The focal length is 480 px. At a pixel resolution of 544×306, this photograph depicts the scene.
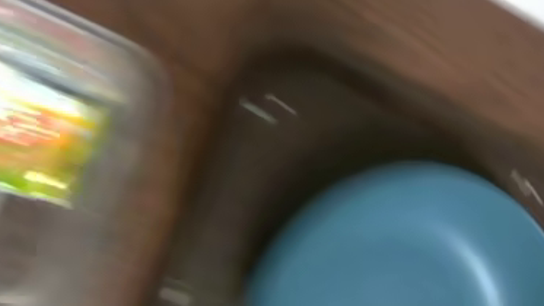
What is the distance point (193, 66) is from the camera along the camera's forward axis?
0.270m

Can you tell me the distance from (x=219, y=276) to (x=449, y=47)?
0.705 feet

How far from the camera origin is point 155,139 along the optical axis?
10.17 inches

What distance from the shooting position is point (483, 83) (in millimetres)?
329

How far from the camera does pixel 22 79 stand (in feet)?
0.798

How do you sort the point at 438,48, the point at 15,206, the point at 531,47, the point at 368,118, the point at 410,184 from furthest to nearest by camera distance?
the point at 531,47
the point at 438,48
the point at 368,118
the point at 410,184
the point at 15,206

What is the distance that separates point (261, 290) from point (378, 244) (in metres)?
0.077

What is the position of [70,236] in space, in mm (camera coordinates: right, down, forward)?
(-102, 43, 238)

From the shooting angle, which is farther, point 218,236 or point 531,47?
point 531,47

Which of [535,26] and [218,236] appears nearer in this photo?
[218,236]

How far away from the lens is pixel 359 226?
0.900 feet

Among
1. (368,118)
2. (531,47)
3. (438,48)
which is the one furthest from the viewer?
(531,47)

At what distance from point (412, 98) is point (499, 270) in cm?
12.0

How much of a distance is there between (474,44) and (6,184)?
0.303 metres

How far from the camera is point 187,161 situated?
0.262 m

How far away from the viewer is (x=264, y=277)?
25.8cm

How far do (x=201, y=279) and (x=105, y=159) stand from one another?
8.2 cm

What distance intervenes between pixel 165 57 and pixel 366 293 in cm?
17.8

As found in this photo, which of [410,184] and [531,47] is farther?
[531,47]

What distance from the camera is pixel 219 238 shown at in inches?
10.24

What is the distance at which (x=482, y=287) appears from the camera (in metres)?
0.292

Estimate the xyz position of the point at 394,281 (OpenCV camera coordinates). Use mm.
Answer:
(74, 78, 282)

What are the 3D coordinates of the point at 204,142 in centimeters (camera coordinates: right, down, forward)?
(-3.7, -0.6, 26.6)
